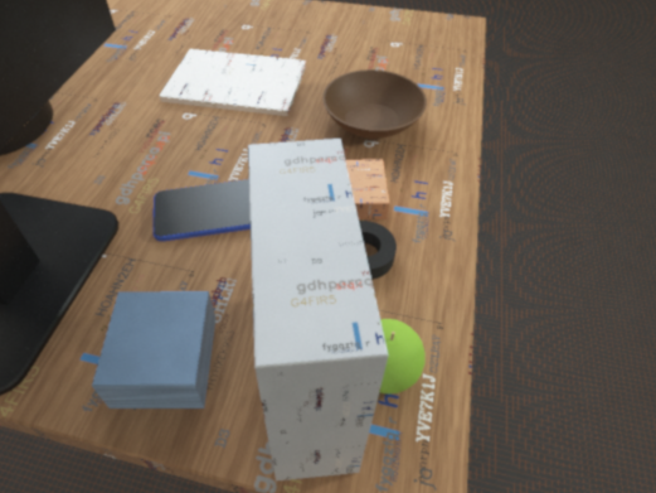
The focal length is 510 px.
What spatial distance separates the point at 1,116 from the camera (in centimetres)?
45.3

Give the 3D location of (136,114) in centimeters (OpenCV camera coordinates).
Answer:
(-26.4, -18.2, 67.8)

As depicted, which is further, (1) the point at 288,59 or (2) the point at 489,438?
(2) the point at 489,438

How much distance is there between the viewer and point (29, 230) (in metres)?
0.531

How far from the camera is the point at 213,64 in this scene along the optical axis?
0.741m

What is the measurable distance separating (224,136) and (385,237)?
0.879 ft

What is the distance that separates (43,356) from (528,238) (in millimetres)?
1411

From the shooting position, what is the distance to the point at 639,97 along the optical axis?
2035 millimetres

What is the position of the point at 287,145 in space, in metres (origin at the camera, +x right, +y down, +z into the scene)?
(-0.028, -0.069, 0.344)

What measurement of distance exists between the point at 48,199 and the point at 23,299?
13.6cm

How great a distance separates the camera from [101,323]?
47.4 centimetres

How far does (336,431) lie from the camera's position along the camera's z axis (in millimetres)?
323

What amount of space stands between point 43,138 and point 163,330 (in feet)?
1.277

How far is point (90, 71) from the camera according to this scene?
2.436ft

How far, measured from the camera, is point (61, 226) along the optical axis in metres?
0.535

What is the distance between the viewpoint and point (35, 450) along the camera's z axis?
44.34 inches

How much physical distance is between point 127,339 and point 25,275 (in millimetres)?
163

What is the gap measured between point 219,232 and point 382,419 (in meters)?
0.255

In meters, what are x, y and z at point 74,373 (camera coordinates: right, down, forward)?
(-0.225, 0.113, 0.442)
